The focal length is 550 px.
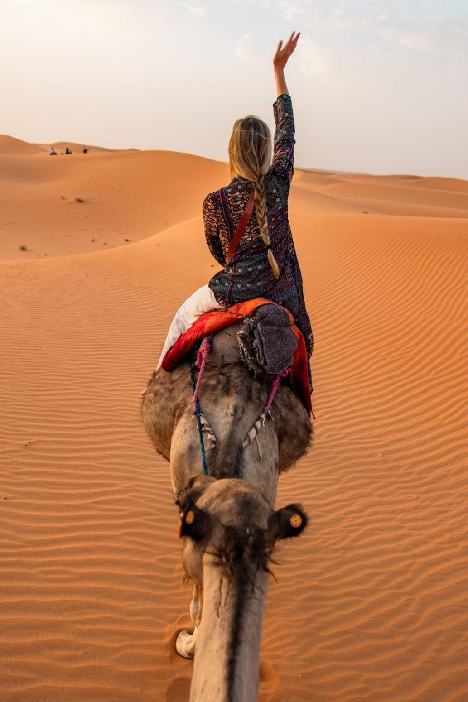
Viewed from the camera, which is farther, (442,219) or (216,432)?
(442,219)

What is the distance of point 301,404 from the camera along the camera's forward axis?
3.36 m

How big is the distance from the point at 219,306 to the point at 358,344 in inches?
313

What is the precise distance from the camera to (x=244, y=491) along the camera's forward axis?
216 cm

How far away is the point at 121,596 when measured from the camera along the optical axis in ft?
14.5

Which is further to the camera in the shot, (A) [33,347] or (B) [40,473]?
(A) [33,347]

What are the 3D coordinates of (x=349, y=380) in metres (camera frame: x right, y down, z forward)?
(2.00, 0.50, 9.55)

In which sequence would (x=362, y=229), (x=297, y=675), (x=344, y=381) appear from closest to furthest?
(x=297, y=675)
(x=344, y=381)
(x=362, y=229)

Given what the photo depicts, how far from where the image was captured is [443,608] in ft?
15.9

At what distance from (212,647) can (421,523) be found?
4974mm

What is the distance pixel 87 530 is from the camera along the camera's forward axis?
512cm

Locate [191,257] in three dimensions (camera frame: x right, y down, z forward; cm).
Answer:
(-126, -281, 1659)

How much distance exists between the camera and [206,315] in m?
3.13

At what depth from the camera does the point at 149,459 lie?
6602mm

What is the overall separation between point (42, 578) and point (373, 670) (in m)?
2.66

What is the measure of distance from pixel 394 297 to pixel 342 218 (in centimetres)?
643

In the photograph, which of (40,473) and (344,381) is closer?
(40,473)

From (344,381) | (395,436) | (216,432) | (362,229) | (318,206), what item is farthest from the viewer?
(318,206)

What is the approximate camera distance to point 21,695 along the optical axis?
344 cm

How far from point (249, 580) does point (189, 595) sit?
3051mm

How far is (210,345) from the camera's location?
9.88 feet

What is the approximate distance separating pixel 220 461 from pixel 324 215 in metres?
17.4

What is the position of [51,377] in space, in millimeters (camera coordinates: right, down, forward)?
(-2706, 391, 8219)
